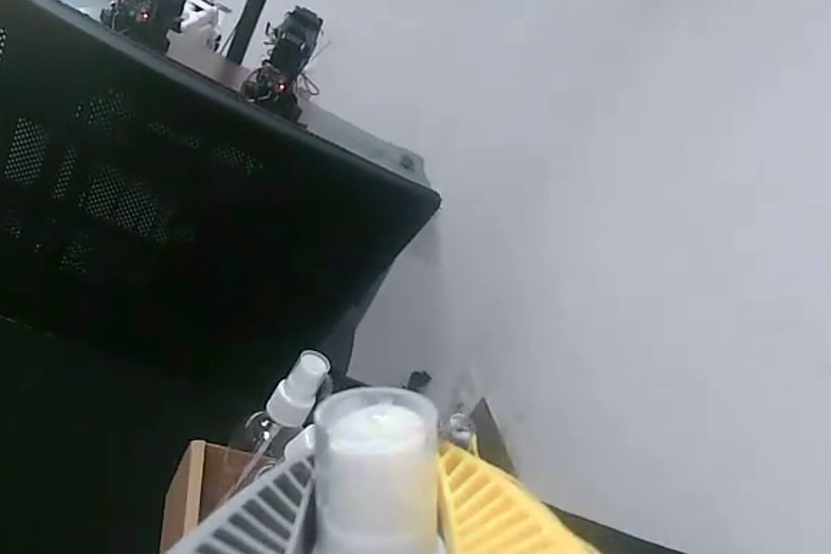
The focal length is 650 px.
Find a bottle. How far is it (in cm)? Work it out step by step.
Pixel: (259, 442)
Edge pixels: (255, 415), (288, 443)
Apparent size = sqrt((288 - 255)^2 + (443 - 415)^2) = 43 px
Actual size: about 2.6 cm
Depth = focal length * actual size / apparent size = 650 * 2.6 / 43 = 39.3 cm
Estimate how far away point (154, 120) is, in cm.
54.3
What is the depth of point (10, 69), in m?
0.506
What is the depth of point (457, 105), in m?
1.990
